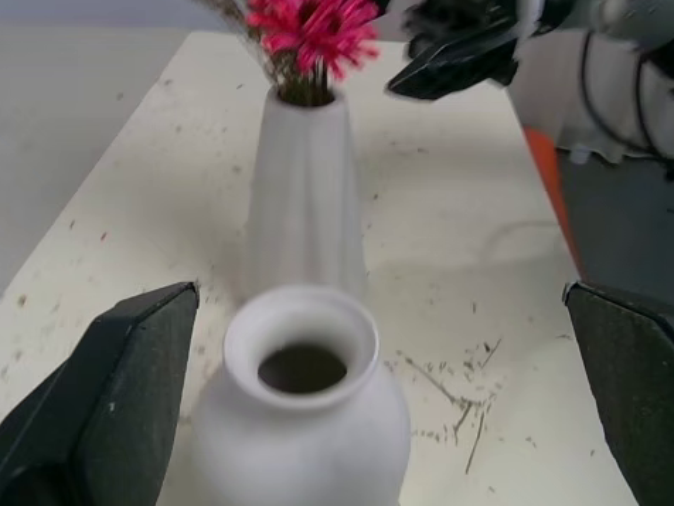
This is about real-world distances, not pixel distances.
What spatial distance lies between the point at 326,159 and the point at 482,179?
0.25 m

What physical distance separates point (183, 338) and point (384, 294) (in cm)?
27.5

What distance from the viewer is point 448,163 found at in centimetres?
49.5

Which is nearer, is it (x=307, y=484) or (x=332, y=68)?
(x=307, y=484)

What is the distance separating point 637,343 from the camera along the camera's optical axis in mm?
82

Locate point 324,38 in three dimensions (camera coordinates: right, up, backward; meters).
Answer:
(-0.005, 0.087, -0.228)

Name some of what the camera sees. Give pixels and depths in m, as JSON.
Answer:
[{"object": "squat vase", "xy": [299, 445], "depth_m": 0.156}]

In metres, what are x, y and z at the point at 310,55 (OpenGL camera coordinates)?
(-0.011, 0.081, -0.233)

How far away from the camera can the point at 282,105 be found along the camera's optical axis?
26.1cm

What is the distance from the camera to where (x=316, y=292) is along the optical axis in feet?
0.58

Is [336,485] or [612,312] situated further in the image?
[336,485]

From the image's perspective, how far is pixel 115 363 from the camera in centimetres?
6.9

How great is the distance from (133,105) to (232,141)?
0.12 meters

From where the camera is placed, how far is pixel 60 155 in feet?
1.56

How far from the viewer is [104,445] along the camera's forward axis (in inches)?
2.52

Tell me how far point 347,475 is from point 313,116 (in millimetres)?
160

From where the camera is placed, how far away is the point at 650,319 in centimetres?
7.9
